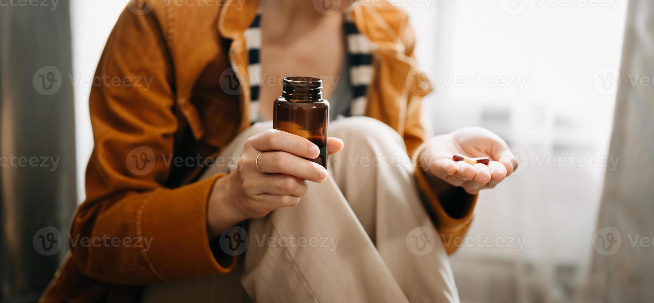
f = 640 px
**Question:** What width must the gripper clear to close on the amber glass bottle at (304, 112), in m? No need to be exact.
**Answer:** Approx. 0.06 m

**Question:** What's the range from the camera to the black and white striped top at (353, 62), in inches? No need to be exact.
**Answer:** Approx. 41 in

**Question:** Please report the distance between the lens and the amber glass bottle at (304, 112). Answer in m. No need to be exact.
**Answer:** Approx. 0.68 m

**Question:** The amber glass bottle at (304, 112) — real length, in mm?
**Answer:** Approx. 105 mm

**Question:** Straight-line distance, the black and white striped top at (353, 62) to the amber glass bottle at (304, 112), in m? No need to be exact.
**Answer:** Approx. 0.39 m

